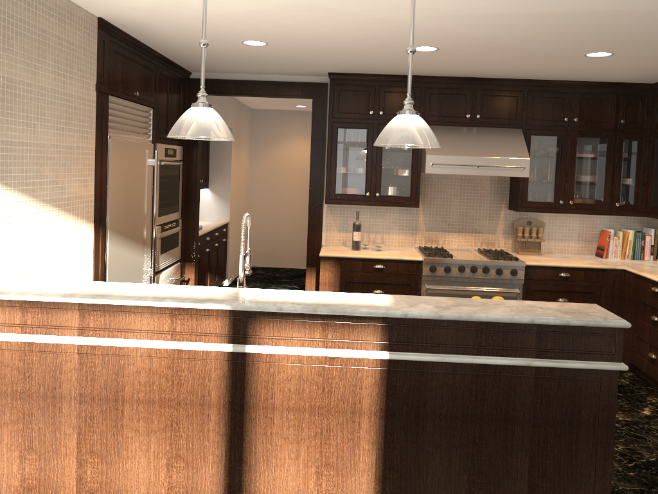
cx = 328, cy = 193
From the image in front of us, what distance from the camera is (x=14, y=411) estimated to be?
2.53 m

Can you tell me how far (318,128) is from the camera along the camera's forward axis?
18.8 ft

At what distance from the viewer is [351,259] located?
17.0 ft

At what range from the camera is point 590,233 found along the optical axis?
569 cm

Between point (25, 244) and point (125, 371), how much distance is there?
36.0 inches

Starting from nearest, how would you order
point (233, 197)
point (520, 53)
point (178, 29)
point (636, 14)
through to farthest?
point (636, 14) < point (178, 29) < point (520, 53) < point (233, 197)

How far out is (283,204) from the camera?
30.6 ft

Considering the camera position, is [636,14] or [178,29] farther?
[178,29]

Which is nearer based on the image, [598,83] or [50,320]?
[50,320]

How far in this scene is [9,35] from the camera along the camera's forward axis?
8.81ft

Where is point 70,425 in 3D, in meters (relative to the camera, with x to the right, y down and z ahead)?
(-1.15, 1.03, 2.53)

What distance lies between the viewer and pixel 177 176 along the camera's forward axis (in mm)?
5409

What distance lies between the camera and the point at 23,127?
9.28 feet

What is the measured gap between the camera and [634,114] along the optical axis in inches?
210

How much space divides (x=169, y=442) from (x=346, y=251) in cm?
298

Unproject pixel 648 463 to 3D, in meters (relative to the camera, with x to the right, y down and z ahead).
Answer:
(1.92, 1.62, 3.40)

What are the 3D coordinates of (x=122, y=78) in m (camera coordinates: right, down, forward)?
(-1.48, -0.82, 4.06)

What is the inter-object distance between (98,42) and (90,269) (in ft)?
4.75

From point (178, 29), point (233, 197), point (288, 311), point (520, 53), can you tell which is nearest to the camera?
point (288, 311)

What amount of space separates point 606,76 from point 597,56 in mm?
952

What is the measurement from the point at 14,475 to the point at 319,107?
4031 millimetres

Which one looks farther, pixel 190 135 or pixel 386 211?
pixel 386 211

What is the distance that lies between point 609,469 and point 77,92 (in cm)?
338
